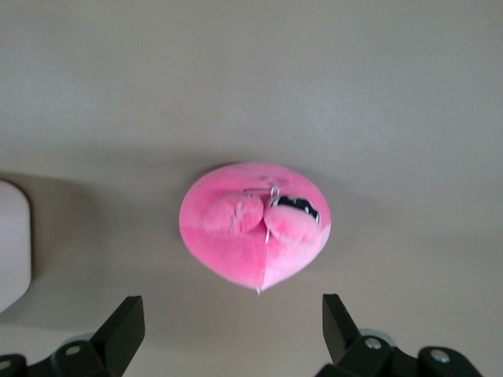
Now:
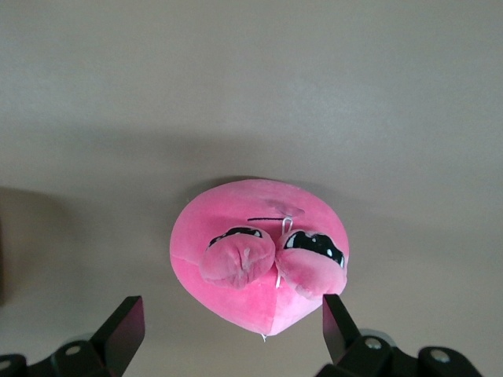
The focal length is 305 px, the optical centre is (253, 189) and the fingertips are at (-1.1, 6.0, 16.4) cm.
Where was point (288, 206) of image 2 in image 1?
[276, 179]
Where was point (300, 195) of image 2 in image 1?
[288, 173]
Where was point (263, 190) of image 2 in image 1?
[256, 169]
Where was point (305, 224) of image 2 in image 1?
[290, 193]
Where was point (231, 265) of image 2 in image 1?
[228, 216]
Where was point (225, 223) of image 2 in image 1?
[225, 193]
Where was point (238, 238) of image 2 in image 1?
[233, 197]
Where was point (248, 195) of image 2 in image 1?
[244, 173]
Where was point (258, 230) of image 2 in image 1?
[249, 193]
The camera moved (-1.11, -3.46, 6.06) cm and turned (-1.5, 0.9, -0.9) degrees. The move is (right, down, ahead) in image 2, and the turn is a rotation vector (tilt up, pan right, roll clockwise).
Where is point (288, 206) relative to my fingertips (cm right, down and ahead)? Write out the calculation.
In image 1: (276, 179)
Lens distortion: small
Corrected for the turn = (276, 179) rotated by (1.5, -0.9, 0.9) degrees = (271, 171)
Disparity in y = 171 − 206 = -35 px
Pixels from centre = 171 − 189 = -18 px
Depth = (focal length × move down − pixels from centre × move ahead) / disparity = (305 × (-3.46) − (-18) × 6.06) / (-35) = (-1055.3 − (-109.08)) / (-35) = -946.22 / (-35) = 27.0 cm
Right of the camera = (x − centre x) × depth / focal length = (288 − 253) × 27.0 / 305 = 3.1 cm
Down from the camera = (y − centre y) × depth / focal length = (206 − 189) × 27.0 / 305 = 1.5 cm
Offset = (right, down, depth) − fingertips = (3.1, 1.5, 27.0) − (-1.1, 6.0, 16.4) = (4.2, -4.5, 10.6) cm
Between the fingers? no
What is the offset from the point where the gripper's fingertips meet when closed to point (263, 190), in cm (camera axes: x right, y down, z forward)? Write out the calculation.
In image 1: (256, 169)
Lens distortion: small
Corrected for the turn = (256, 169) rotated by (1.5, -0.9, 0.9) degrees = (252, 161)
Disparity in y = 161 − 190 = -29 px
Pixels from centre = 161 − 189 = -28 px
Depth = (focal length × move down − pixels from centre × move ahead) / disparity = (305 × (-3.46) − (-28) × 6.06) / (-29) = (-1055.3 − (-169.68)) / (-29) = -885.62 / (-29) = 30.5 cm
Right of the camera = (x − centre x) × depth / focal length = (263 − 253) × 30.5 / 305 = 1.0 cm
Down from the camera = (y − centre y) × depth / focal length = (190 − 189) × 30.5 / 305 = 0.1 cm
Offset = (right, down, depth) − fingertips = (1.0, 0.1, 30.5) − (-1.1, 6.0, 16.4) = (2.1, -5.9, 14.1) cm
Between the fingers? no
